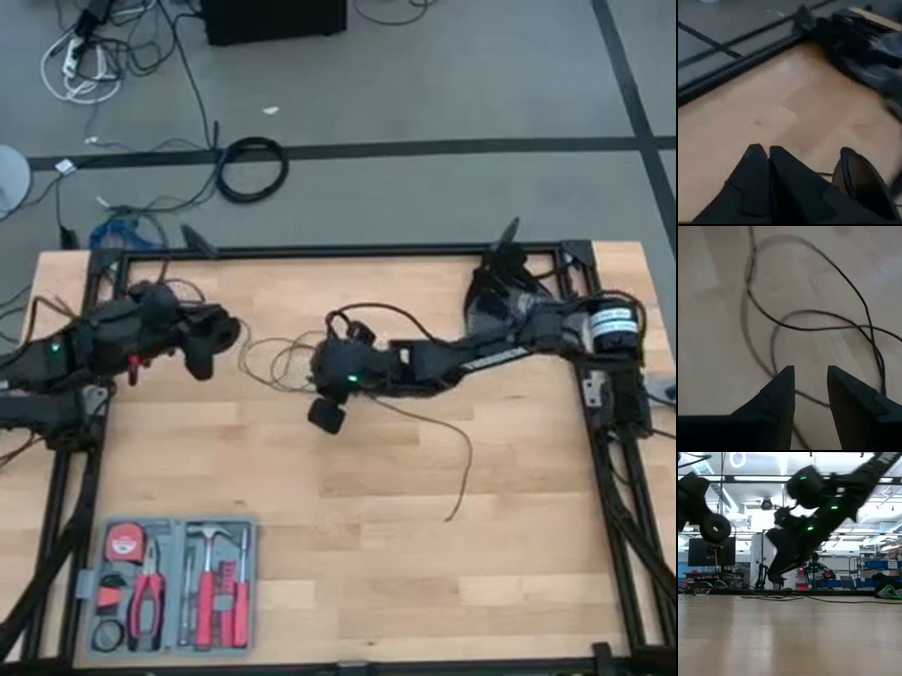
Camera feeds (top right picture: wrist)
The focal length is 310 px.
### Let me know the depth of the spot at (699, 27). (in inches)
About 88.4 inches from the camera.

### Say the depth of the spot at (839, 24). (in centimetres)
61.8 centimetres.

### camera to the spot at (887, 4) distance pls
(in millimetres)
It's about 3605 millimetres away.

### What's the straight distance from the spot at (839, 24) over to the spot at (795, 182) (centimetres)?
Just about 58.0 centimetres.

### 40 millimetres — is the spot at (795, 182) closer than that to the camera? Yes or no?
No

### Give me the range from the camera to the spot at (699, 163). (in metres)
0.334 metres or so.

